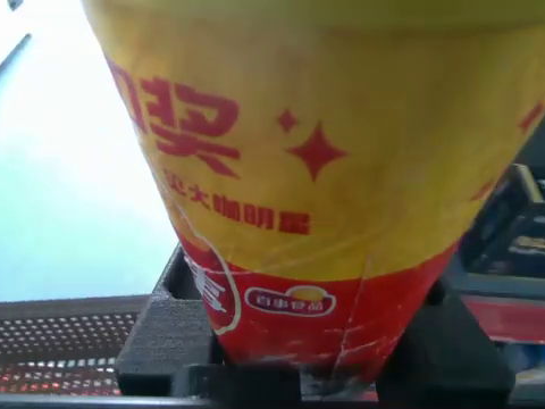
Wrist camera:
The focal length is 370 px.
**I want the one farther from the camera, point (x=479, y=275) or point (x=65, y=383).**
point (x=65, y=383)

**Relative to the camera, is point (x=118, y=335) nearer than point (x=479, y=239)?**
no

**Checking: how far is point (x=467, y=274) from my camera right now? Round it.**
around 33 cm

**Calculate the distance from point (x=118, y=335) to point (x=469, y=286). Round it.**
around 34 cm

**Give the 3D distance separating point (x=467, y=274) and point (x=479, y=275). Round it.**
around 1 cm

